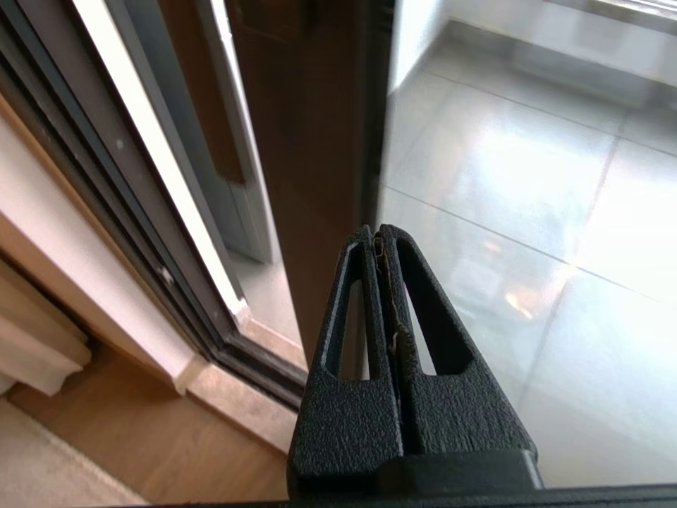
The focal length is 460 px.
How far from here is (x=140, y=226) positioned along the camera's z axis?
705mm

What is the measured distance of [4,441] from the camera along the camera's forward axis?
42.38 inches

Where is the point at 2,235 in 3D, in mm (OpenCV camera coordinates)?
(-492, -27, 659)

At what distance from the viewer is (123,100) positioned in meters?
0.581

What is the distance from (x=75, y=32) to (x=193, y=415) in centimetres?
85.6

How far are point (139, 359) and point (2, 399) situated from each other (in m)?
0.427

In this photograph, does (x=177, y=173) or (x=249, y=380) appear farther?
(x=249, y=380)

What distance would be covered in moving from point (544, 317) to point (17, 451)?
4.429 feet

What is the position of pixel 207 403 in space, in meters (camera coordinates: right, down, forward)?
(-0.312, 0.359, 1.076)

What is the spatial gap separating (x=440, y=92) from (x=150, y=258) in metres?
1.270

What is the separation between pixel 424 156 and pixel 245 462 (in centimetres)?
105.3

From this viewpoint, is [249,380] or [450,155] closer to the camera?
[249,380]

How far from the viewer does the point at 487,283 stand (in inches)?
49.19

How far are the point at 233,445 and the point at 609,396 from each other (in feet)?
2.955

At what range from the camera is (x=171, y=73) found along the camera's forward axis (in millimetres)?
810

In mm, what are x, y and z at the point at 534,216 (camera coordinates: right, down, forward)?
(591, -112, 1357)

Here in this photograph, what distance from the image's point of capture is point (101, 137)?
1.894 feet

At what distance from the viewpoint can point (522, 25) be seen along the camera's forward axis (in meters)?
1.625

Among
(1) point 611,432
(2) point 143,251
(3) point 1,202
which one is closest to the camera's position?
(3) point 1,202

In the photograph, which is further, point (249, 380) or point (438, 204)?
point (438, 204)

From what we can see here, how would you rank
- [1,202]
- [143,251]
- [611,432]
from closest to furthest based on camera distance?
[1,202] < [143,251] < [611,432]

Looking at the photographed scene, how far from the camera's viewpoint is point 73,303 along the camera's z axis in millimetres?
867

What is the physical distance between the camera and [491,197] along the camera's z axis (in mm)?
1400
